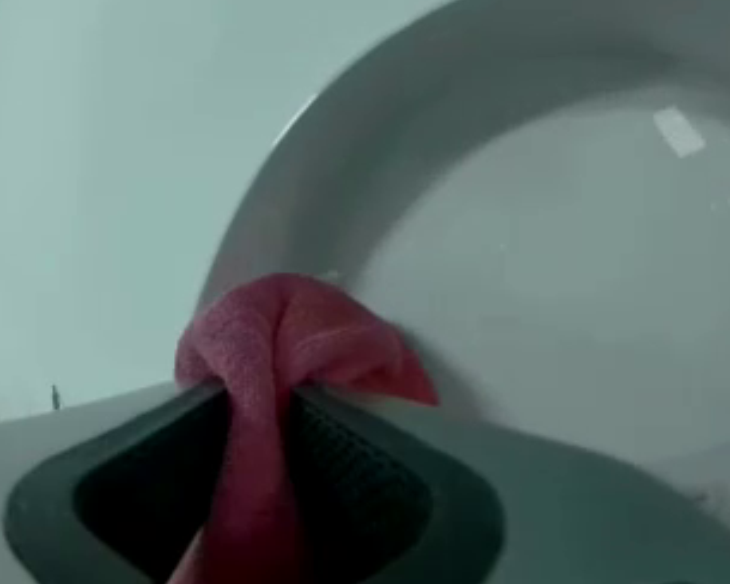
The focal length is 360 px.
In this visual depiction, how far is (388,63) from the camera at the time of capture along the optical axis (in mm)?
119

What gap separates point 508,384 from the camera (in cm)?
14.3

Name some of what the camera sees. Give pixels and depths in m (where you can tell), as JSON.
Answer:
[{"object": "lid", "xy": [637, 247]}, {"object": "cloth", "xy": [264, 487], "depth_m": 0.102}]

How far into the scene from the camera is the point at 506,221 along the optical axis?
0.136m

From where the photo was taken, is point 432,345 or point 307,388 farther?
point 432,345

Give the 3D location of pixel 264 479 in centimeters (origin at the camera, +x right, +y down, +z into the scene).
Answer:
(-2.7, 5.7, 10.2)

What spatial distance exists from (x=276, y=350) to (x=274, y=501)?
45mm

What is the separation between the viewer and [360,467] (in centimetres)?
8.6

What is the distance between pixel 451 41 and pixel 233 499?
16.6cm

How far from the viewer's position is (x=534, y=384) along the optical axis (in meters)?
0.139

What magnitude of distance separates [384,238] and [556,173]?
0.070m

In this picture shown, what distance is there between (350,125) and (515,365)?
11.2cm

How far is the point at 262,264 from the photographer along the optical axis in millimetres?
163

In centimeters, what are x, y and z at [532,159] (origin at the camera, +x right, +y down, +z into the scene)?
(6.4, -4.6, 12.9)

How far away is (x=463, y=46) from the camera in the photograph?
11.6 cm

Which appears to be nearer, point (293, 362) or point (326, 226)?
point (293, 362)

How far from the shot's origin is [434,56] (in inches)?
4.68

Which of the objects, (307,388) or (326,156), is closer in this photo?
(307,388)
